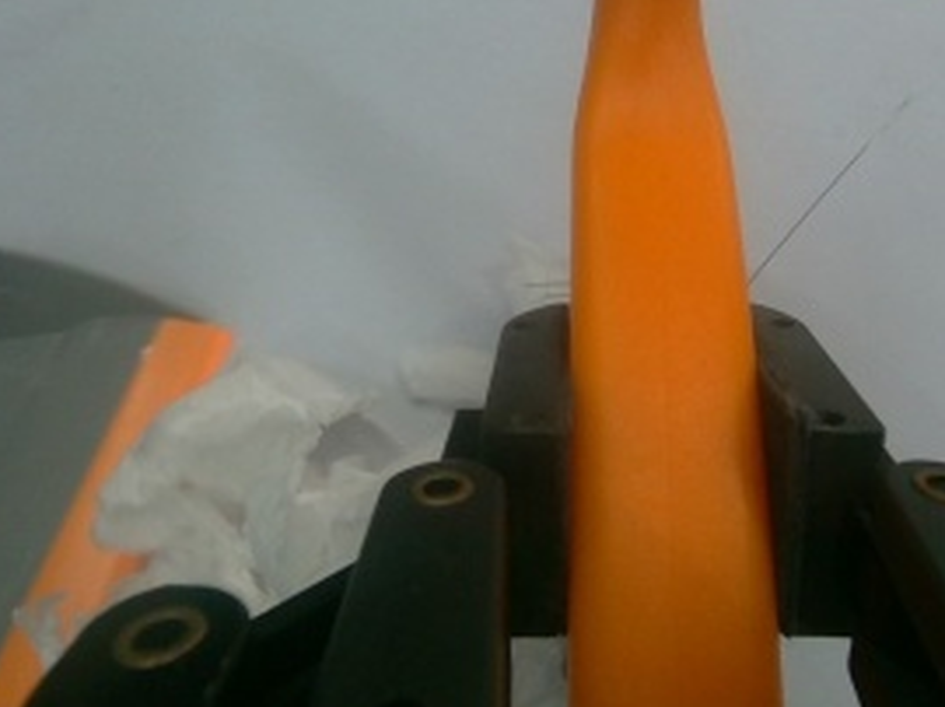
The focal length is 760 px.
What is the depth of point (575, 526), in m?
0.082
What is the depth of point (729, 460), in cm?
8.4
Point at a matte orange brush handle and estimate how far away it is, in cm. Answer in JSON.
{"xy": [677, 680], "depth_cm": 7.4}
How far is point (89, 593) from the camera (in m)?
0.154
